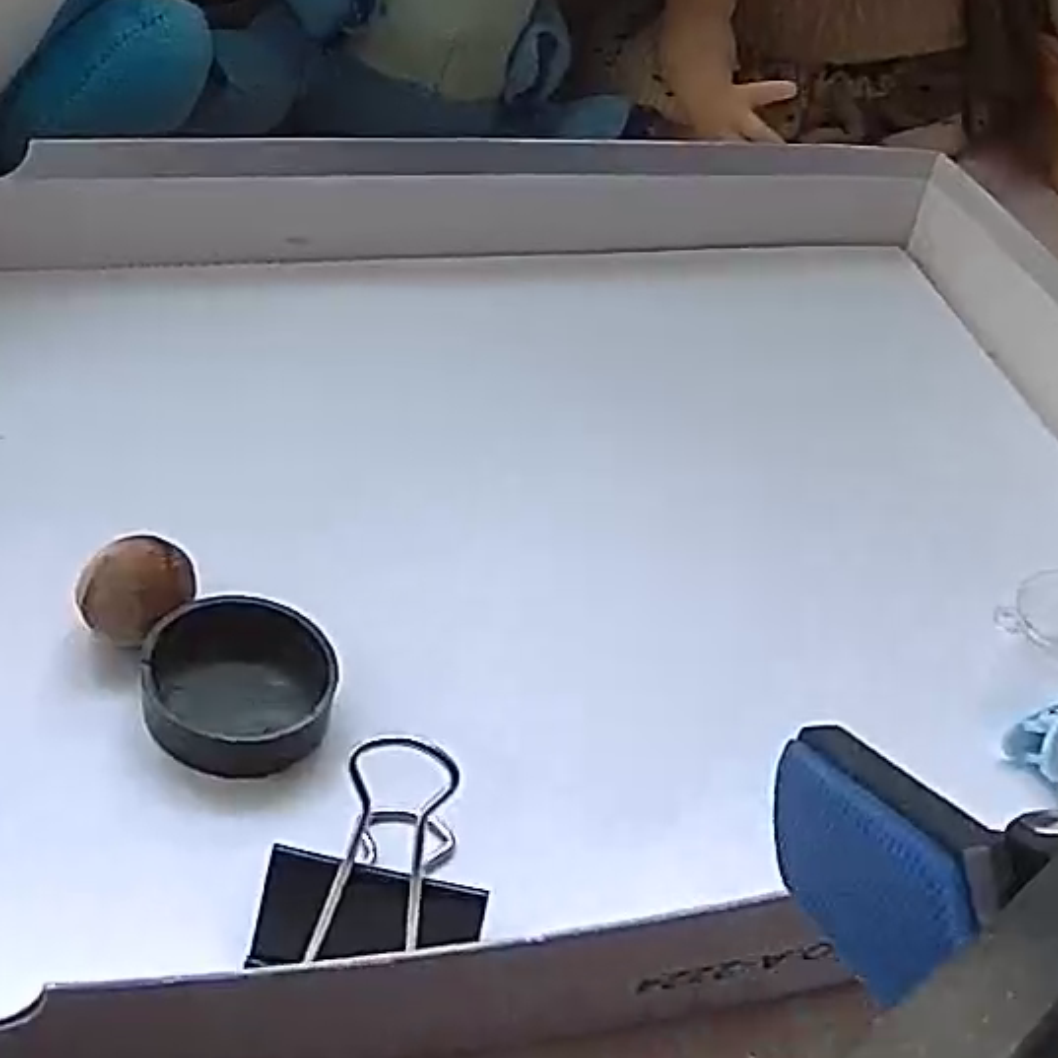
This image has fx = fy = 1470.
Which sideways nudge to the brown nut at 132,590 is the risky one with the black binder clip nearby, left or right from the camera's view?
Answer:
Right
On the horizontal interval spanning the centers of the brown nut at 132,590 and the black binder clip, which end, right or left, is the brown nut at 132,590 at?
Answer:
Left
